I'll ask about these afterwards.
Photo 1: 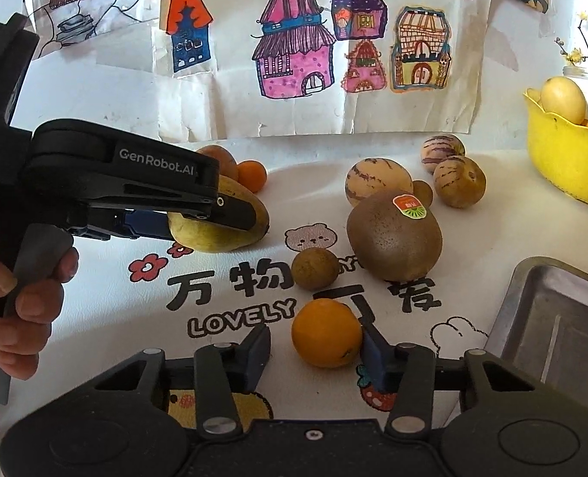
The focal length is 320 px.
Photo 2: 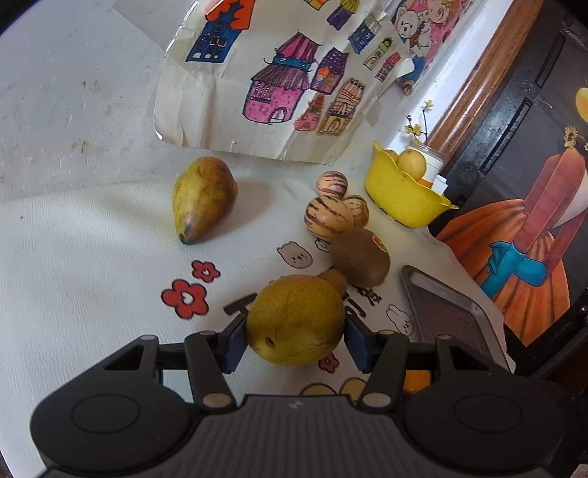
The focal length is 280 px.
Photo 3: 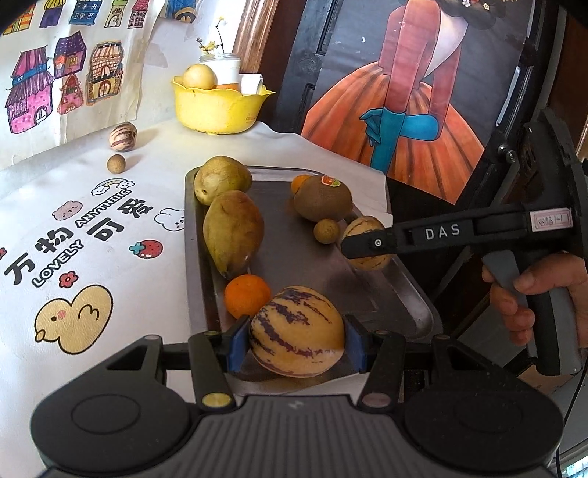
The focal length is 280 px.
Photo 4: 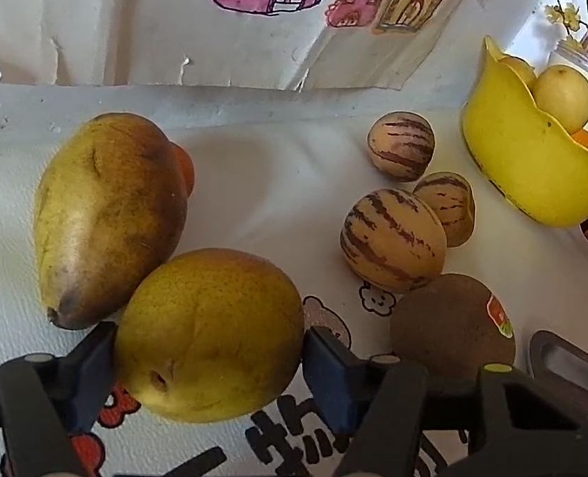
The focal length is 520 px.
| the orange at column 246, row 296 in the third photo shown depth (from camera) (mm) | 176 |
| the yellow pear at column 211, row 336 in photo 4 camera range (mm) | 123 |
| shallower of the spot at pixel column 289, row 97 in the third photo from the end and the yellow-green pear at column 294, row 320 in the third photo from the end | yellow-green pear at column 294, row 320 in the third photo from the end |
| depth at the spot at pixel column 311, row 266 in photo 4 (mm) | 247 |
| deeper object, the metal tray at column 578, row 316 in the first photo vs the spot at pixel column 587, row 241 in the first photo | spot at pixel column 587, row 241 in the first photo |
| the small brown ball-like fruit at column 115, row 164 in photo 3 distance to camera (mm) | 282 |
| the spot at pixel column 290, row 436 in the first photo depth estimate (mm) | 52 |
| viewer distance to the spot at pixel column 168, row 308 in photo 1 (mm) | 187 |
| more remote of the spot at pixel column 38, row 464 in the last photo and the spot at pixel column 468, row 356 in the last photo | spot at pixel column 468, row 356 in the last photo |
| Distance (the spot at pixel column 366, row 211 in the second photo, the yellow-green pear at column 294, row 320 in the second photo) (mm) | 272 |
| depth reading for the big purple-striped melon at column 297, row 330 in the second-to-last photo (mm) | 120 |
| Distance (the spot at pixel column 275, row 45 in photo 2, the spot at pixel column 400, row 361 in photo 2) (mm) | 266 |
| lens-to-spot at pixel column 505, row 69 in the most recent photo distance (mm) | 408 |
